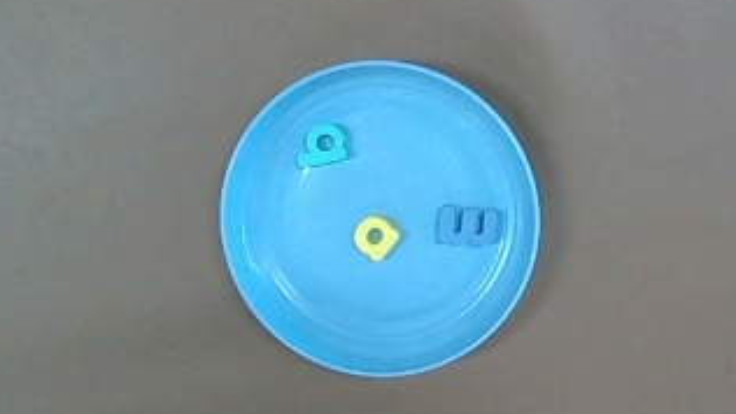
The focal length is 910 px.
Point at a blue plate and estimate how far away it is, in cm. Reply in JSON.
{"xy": [278, 277], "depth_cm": 57.6}
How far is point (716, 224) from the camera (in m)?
0.579
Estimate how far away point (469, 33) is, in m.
0.569
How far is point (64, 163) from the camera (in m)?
0.581
